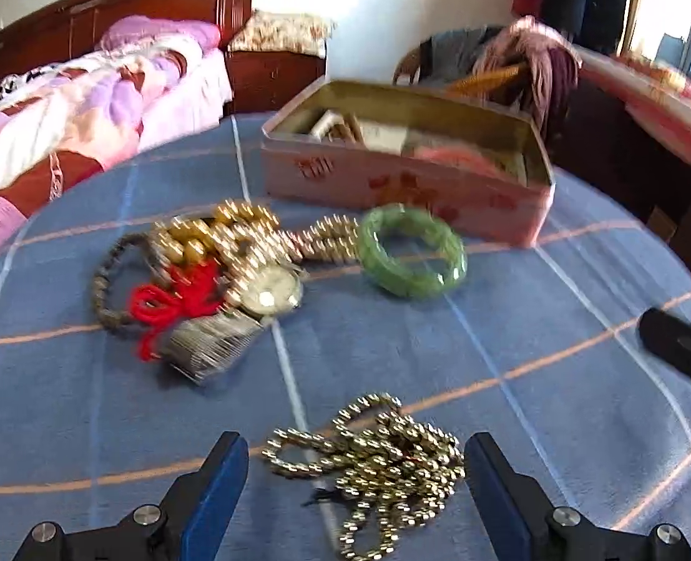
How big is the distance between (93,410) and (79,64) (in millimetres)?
1853

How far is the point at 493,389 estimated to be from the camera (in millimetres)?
158

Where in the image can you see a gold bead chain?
(382,470)

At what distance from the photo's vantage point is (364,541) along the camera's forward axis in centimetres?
10.7

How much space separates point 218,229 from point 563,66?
121.4 cm

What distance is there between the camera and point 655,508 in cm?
10.6

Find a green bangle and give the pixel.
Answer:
[411, 259]

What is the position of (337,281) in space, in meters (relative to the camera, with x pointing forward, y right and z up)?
(0.205, -0.004, -0.001)

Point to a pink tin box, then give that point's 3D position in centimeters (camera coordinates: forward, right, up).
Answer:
[401, 189], at (24.2, 3.5, 5.9)

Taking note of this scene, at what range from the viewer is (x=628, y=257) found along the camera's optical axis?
0.796 feet

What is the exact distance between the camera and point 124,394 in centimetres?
14.5

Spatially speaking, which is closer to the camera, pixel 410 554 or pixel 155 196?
pixel 410 554

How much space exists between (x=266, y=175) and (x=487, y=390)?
0.200 metres

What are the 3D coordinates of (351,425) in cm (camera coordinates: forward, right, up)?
(14.3, 0.2, -5.6)

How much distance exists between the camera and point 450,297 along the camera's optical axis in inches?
7.92

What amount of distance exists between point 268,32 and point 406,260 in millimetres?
2033

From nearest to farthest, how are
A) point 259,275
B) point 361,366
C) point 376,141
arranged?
point 361,366
point 259,275
point 376,141

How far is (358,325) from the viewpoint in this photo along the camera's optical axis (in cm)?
18.3

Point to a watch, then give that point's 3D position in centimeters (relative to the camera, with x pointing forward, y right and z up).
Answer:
[269,292], at (18.4, -3.6, -0.5)

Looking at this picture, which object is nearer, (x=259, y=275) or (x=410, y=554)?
(x=410, y=554)

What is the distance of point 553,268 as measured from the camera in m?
0.232
